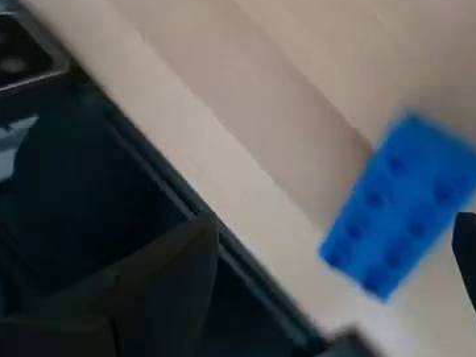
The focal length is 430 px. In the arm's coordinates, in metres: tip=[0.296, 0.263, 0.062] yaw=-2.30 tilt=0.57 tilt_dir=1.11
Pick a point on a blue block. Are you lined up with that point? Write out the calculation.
Blue block: at (406, 223)
Spot straight below the gripper: (397, 155)
Gap right in the image ≈ 0.008 m
Gap up in the image ≈ -0.022 m
Image right, in the arm's axes = (cos(yaw), sin(yaw)) = (cos(-2.30), sin(-2.30)) = (-0.666, -0.746)
Image up, in the arm's axes = (-sin(yaw), cos(yaw)) = (0.746, -0.666)
Move = gap right × image right + gap up × image up = 0.008 × (-0.666, -0.746) + (-0.022) × (0.746, -0.666) = (-0.022, 0.009) m
Goal = tip + move = (0.296, 0.263) + (-0.022, 0.009) = (0.274, 0.272) m
Length of the move = √((-0.022)² + 0.009²) = 0.024 m
Lined up (within 0.02 m)? 0.024 ≥ 0.02, so no
